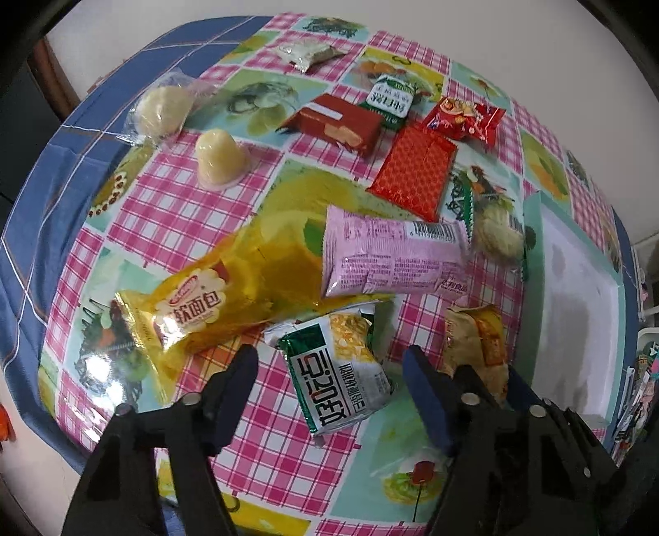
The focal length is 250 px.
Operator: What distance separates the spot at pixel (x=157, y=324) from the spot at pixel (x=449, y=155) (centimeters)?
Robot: 26.8cm
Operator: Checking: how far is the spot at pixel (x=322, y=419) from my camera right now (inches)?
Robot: 4.8in
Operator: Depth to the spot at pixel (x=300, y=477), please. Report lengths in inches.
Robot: 5.1in
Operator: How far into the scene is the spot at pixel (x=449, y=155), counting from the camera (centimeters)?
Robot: 20.4cm
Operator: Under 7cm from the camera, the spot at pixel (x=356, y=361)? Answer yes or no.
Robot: no
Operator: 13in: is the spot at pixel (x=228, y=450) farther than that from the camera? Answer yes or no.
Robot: no
